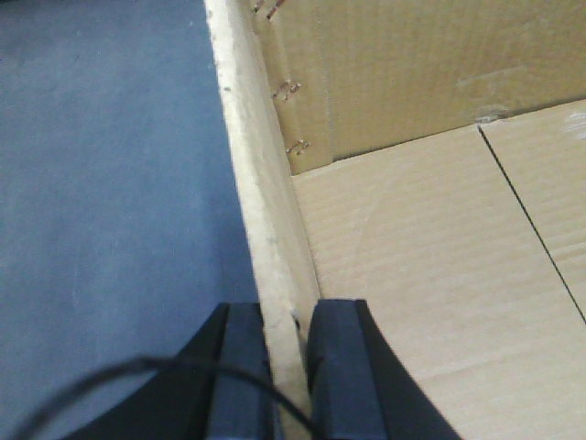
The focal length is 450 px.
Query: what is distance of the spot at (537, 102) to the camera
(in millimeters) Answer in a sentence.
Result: It's about 323 mm away.
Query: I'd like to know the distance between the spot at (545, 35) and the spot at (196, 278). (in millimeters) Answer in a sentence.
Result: My estimate is 344 mm.
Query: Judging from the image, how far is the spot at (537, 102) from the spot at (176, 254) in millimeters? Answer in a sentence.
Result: I get 354 mm.
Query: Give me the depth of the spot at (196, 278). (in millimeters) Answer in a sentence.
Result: The depth is 444 mm.
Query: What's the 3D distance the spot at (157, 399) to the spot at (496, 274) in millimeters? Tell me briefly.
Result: Somewhere around 261 mm.
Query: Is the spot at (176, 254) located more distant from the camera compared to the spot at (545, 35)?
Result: yes
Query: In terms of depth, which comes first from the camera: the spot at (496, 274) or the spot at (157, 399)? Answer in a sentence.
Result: The spot at (157, 399) is closer.
